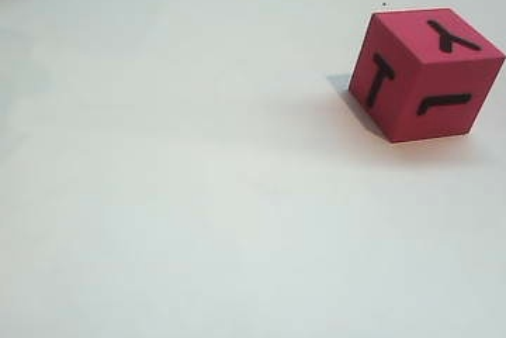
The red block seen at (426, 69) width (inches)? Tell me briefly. 2.7 in
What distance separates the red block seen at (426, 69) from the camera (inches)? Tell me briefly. Its depth is about 12.2 in.
